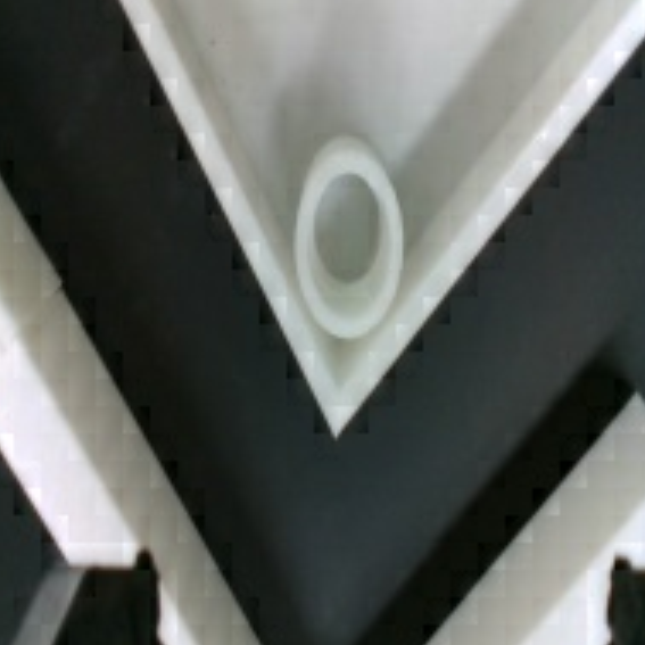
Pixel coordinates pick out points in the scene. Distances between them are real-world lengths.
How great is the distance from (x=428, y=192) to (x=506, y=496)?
0.076 metres

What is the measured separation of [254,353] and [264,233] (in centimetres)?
4.5

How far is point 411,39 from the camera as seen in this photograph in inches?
6.68

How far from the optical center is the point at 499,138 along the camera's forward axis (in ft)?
0.562

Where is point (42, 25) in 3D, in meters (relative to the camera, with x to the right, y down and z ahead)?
(-0.089, -0.053, 0.175)

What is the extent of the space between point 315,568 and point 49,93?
0.132m

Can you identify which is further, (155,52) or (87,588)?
(155,52)

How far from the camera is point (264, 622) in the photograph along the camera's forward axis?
0.214 metres

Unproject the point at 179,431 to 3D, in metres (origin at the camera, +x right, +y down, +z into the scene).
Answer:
(-0.052, 0.022, 0.200)

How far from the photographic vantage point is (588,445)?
0.200 metres

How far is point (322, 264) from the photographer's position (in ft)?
0.611

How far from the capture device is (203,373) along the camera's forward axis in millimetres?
196

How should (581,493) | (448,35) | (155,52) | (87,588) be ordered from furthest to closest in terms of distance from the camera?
1. (581,493)
2. (448,35)
3. (155,52)
4. (87,588)

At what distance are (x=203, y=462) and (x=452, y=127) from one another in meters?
0.112

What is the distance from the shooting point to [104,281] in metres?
0.191

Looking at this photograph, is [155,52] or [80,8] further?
[80,8]

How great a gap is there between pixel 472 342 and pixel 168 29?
11.7 cm

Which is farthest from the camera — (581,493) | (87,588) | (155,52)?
(581,493)

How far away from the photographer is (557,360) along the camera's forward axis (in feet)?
0.637

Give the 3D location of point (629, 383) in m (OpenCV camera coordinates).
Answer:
(0.114, 0.013, 0.196)

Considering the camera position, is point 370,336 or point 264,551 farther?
point 264,551

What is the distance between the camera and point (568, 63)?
157 millimetres

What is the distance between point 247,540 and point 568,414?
124 mm
